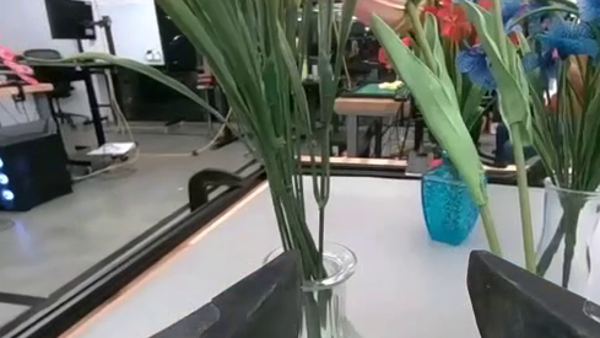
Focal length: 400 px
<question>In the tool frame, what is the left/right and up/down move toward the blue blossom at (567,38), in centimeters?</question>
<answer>Right 13.9cm, up 6.8cm.</answer>
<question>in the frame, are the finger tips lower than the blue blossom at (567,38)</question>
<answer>Yes.</answer>
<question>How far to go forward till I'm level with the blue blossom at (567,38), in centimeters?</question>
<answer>19.7cm.</answer>
